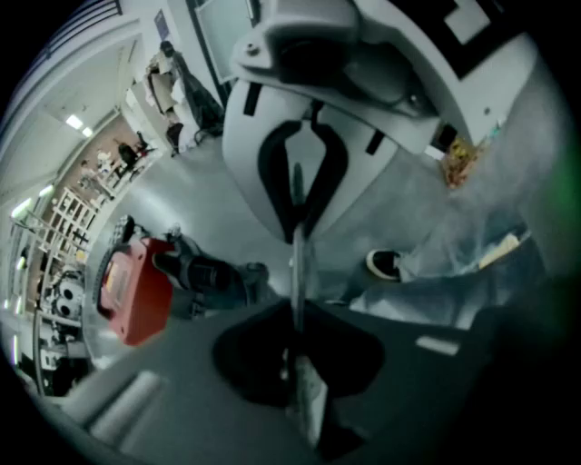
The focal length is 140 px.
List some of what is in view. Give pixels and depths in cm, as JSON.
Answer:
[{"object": "dust bag", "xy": [296, 241], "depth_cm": 11.2}]

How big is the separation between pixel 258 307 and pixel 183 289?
0.623 feet

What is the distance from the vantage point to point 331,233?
608 mm

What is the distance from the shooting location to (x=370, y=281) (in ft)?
1.581

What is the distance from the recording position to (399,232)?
1.933 ft

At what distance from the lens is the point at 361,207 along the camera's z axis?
67.5cm

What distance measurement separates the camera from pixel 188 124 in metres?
1.306

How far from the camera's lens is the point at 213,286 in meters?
0.166

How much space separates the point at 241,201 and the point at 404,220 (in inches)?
38.46

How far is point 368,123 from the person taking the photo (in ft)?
0.201

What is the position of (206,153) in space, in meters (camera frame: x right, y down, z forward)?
(-1.003, -0.944, 1.338)

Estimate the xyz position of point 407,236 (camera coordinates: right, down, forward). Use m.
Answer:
(0.594, 0.021, 0.579)

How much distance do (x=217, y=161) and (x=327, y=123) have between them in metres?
1.494

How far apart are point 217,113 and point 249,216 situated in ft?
5.754

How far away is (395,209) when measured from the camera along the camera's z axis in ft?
2.163

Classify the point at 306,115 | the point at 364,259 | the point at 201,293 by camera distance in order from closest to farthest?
the point at 306,115, the point at 201,293, the point at 364,259

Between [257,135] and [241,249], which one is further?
[241,249]

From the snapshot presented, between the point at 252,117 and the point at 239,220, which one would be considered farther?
the point at 239,220
